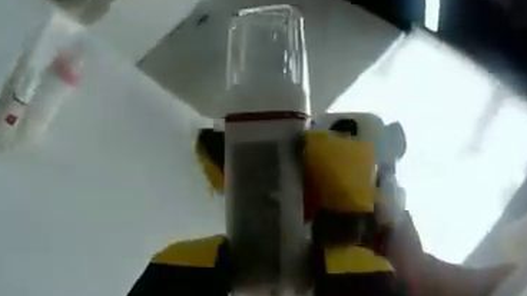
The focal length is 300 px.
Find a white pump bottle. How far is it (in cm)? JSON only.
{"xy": [267, 159], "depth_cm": 9.6}
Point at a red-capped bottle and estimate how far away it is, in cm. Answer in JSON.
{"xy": [63, 73], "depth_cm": 32.4}
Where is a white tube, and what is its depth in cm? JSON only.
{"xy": [30, 95], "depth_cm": 28.1}
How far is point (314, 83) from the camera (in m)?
2.758
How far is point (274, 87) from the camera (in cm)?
9.8
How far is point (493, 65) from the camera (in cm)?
220.5
